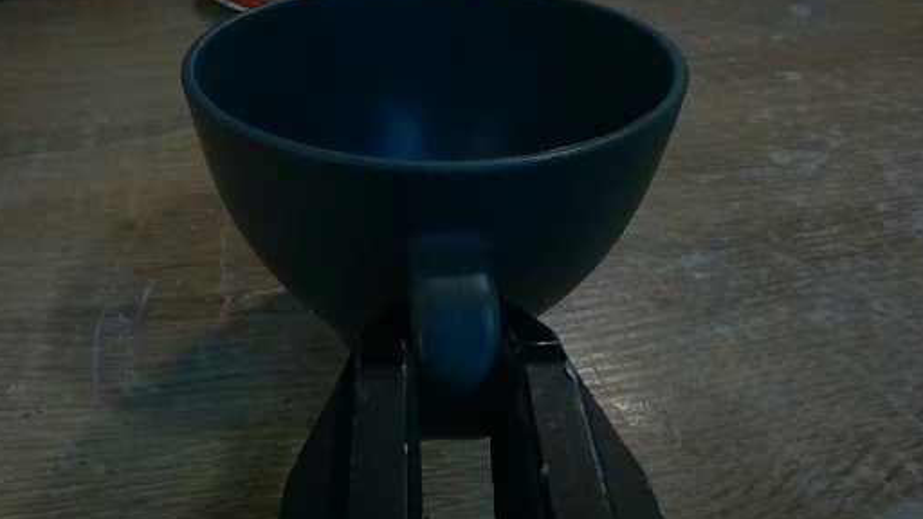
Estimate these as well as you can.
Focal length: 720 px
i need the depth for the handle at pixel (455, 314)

92 millimeters

